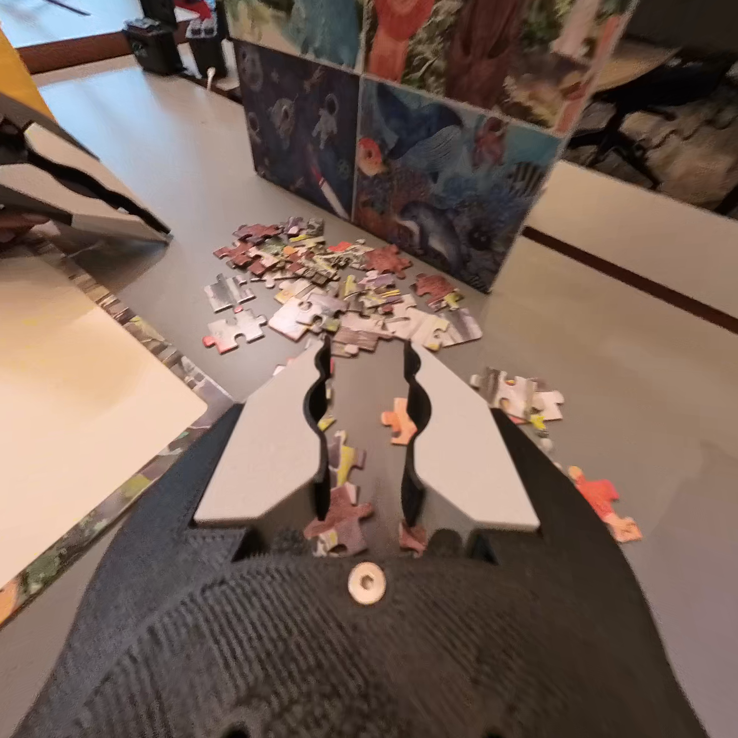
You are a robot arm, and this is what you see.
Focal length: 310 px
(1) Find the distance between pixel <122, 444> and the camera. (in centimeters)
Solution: 19
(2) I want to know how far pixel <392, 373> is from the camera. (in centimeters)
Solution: 22
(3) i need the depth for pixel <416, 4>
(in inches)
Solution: 7
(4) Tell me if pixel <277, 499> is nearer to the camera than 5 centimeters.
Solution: no
